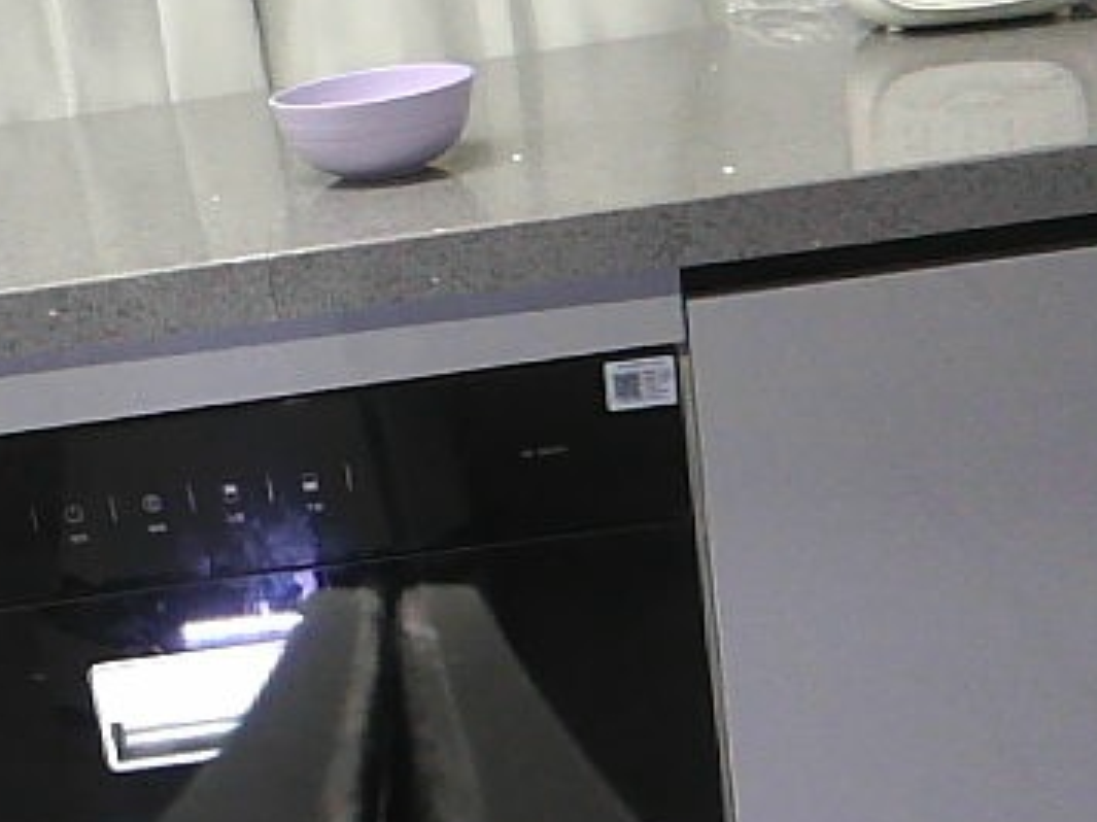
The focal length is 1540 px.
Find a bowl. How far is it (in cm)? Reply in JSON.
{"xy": [372, 122], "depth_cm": 93.4}
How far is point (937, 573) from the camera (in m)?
0.909
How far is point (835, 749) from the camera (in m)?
0.950
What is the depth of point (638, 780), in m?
0.962
